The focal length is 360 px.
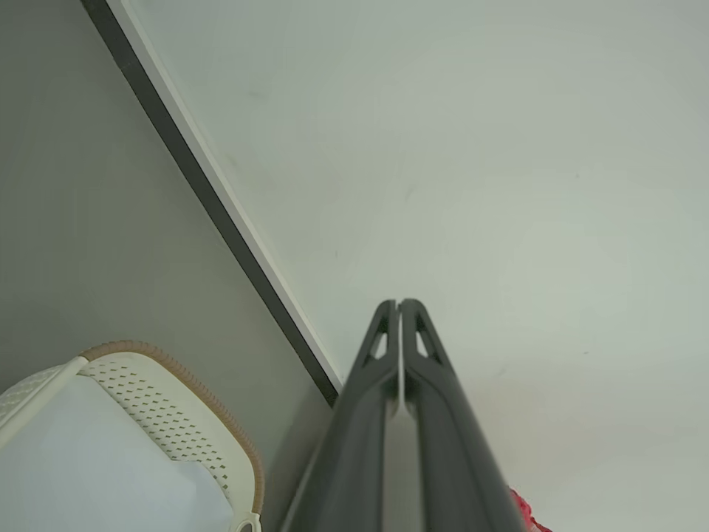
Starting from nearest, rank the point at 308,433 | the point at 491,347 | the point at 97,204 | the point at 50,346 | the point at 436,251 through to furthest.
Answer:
the point at 50,346 < the point at 97,204 < the point at 436,251 < the point at 491,347 < the point at 308,433

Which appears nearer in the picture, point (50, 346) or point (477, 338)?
point (50, 346)

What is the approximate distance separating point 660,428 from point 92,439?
100.2 cm

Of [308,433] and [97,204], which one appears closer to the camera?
[97,204]

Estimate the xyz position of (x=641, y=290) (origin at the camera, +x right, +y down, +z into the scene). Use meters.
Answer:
(0.484, 0.041, 0.556)

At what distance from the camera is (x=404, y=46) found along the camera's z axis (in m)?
0.48

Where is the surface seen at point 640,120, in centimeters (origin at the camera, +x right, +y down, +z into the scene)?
(38.1, -19.5, 44.4)

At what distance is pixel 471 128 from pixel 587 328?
1.384ft

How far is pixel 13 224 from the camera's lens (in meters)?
0.42

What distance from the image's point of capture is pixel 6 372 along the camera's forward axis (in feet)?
1.27

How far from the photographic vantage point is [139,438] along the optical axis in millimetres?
440

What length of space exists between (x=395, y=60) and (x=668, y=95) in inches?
14.06

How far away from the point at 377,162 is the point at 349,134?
5.9 cm

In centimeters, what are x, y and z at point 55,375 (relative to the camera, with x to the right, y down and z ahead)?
(-23.1, 8.5, 29.0)

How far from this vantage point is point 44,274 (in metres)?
0.44

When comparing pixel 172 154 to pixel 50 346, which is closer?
pixel 50 346

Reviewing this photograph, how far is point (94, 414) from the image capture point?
0.40 m

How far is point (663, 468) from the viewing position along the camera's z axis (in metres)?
0.74

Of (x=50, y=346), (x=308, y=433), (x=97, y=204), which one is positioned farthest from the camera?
(x=308, y=433)

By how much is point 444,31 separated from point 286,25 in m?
0.21

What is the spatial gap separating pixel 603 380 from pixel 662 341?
135 millimetres

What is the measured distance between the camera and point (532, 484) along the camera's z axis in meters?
0.89

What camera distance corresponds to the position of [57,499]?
34.5 centimetres
